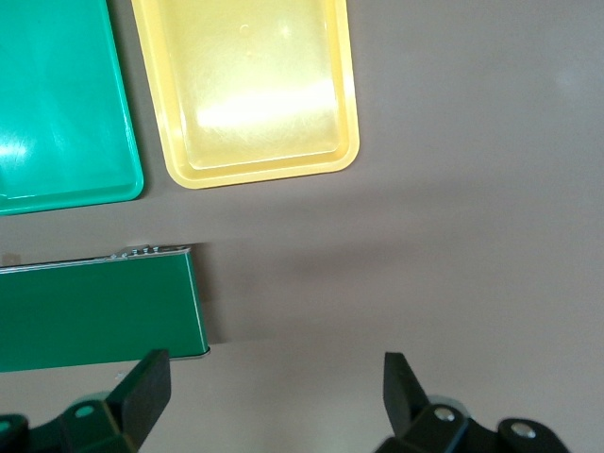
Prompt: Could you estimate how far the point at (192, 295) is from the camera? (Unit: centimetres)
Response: About 50.2 cm from the camera.

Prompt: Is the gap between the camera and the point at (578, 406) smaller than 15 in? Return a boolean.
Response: False

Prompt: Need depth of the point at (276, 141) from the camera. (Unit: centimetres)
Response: About 51.4 cm from the camera.

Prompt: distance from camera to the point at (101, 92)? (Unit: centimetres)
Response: Depth: 50.3 cm.

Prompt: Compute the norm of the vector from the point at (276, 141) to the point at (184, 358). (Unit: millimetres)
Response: Roughly 336 mm in a straight line.

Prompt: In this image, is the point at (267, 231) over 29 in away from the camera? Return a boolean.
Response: False

